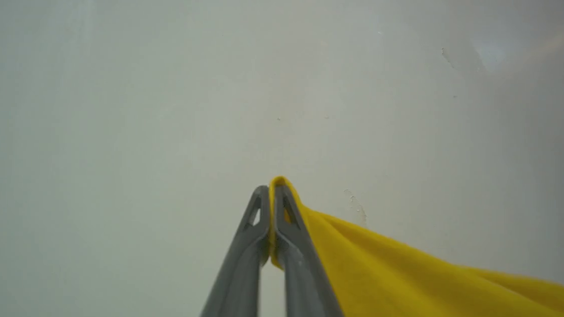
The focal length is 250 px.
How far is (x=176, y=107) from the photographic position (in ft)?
1.210

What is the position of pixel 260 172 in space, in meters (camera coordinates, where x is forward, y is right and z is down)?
(0.373, -0.033, 0.021)

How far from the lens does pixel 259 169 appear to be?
1.229ft

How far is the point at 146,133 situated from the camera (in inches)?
13.94

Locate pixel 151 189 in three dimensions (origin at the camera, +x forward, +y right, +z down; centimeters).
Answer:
(33.8, -18.1, 4.3)

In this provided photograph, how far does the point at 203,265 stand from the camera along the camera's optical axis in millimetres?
330

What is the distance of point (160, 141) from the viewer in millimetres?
356

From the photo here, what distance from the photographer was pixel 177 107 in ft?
1.211

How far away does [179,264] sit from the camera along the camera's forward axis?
1.065 ft

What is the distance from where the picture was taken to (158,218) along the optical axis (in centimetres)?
33.2

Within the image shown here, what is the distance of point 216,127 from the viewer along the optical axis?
1.223ft
